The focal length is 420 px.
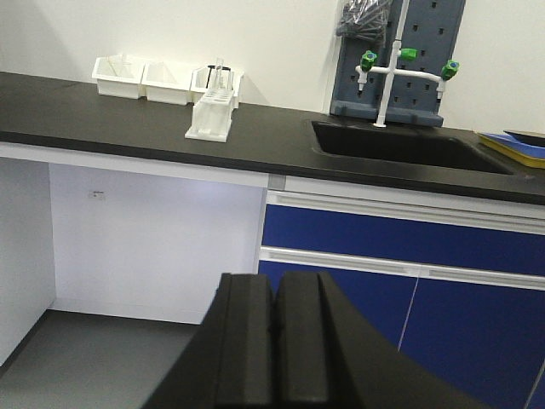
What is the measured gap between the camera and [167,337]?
1404mm

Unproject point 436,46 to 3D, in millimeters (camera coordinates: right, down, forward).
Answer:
(580, -514, 1510)

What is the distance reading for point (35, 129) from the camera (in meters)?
0.934

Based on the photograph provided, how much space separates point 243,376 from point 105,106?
1271 millimetres

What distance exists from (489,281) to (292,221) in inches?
19.74

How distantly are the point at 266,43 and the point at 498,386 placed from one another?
4.231ft

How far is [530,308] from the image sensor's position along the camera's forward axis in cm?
105.3

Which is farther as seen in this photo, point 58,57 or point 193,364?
point 58,57

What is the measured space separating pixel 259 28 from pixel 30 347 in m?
1.292

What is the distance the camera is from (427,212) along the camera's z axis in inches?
38.23

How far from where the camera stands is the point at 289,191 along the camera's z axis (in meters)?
0.951

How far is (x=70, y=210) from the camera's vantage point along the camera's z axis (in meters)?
1.335

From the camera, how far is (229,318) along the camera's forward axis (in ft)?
0.298

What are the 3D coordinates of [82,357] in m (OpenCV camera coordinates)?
(-0.580, 0.506, 1.301)

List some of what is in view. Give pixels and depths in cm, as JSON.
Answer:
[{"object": "test tube", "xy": [219, 72], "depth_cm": 143.0}]

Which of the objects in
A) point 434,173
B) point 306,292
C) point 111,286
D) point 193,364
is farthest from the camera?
point 111,286

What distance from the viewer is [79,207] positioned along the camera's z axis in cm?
133.1

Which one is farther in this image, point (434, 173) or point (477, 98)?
point (477, 98)
